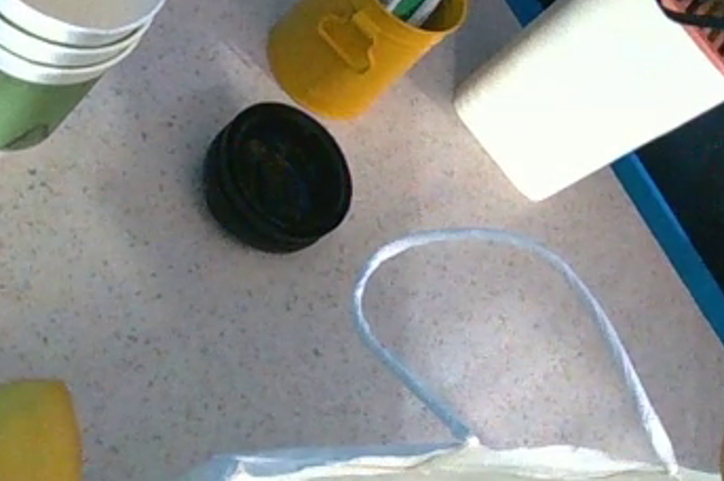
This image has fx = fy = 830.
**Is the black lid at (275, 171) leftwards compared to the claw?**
Yep.

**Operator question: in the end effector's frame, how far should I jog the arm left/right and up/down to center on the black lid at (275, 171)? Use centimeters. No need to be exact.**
Aligning the claw with the black lid at (275, 171) in the tool frame takes 8 centimeters left and 18 centimeters down.

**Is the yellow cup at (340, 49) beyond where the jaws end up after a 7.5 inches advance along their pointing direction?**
Yep.

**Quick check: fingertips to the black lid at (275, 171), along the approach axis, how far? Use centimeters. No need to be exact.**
Something like 37 centimeters.

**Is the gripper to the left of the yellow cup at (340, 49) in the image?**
Nope.

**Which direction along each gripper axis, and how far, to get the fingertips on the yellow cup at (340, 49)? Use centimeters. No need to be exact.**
Move the gripper 4 centimeters left, 12 centimeters down and 43 centimeters forward.

